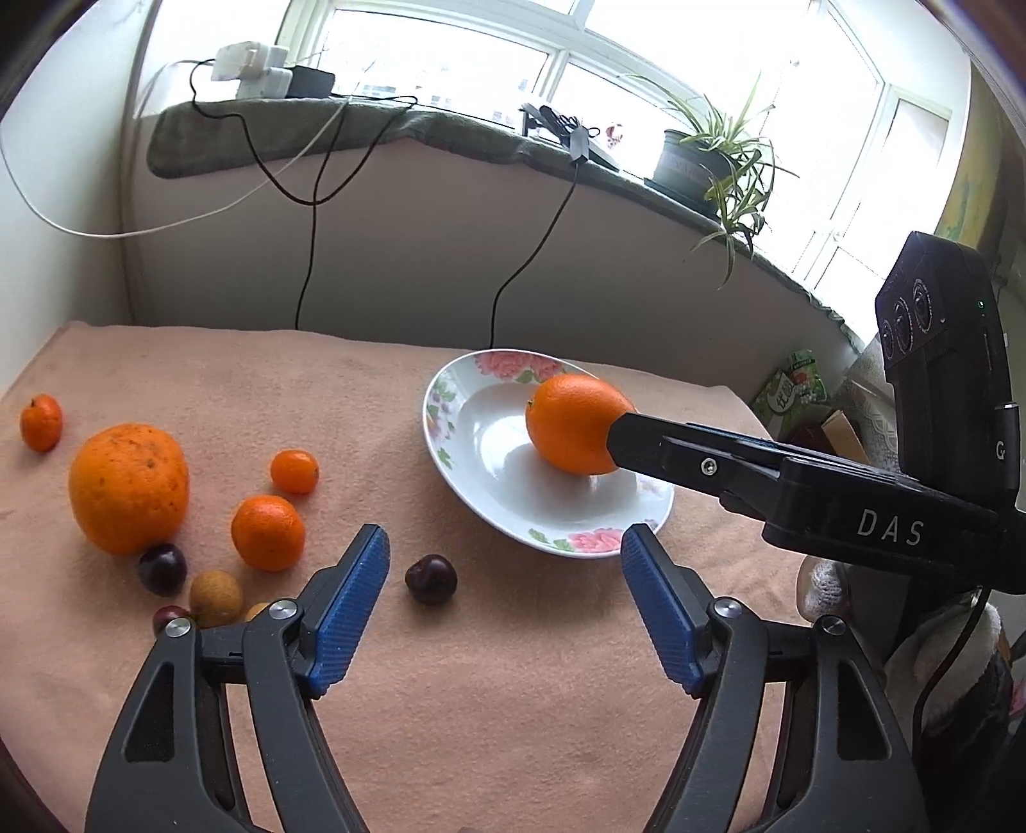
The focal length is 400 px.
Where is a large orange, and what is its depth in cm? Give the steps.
Location: (571, 412)
Edge pixels: (561, 468), (590, 377)
Apparent size = √((590 - 561)² + (468 - 377)²) = 96 px
Real size ≈ 6.0 cm
Depth = focal length × real size / apparent size = 400 × 6.0 / 96 = 25.0 cm
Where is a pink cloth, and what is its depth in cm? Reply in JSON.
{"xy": [518, 707], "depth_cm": 14.9}
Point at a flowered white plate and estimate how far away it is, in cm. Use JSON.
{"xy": [475, 429], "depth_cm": 26.3}
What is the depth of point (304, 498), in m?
0.196
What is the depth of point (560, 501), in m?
0.250
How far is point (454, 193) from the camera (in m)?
0.364
